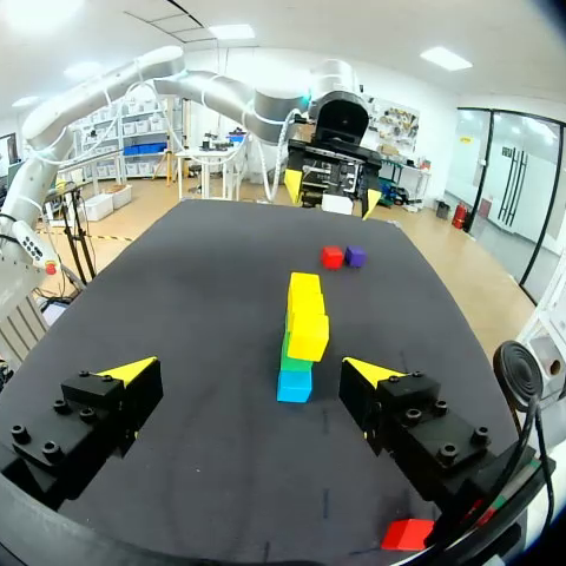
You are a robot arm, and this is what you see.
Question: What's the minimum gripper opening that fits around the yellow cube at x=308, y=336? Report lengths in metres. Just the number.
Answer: 0.031

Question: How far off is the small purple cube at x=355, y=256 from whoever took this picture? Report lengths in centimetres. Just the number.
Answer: 44.9

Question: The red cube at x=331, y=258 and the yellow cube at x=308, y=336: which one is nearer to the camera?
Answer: yellow cube

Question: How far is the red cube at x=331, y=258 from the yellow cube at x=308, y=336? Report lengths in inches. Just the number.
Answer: 10.8

